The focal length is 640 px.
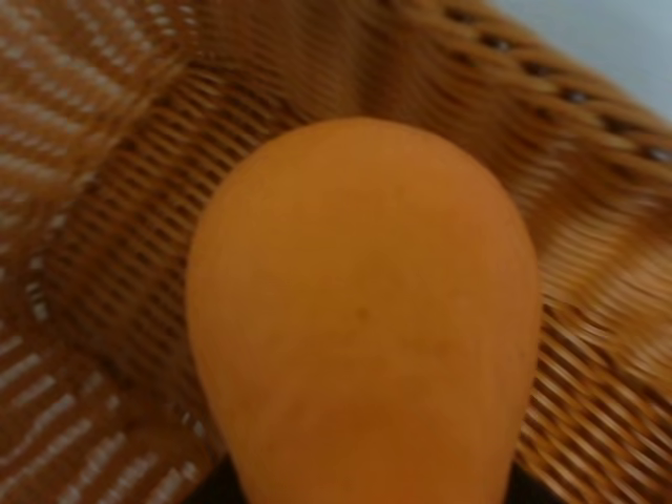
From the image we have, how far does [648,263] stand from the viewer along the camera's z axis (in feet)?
0.61

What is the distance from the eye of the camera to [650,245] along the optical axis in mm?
181

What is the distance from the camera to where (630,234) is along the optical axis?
7.18 inches

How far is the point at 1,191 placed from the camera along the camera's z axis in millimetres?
229

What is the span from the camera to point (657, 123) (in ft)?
0.50
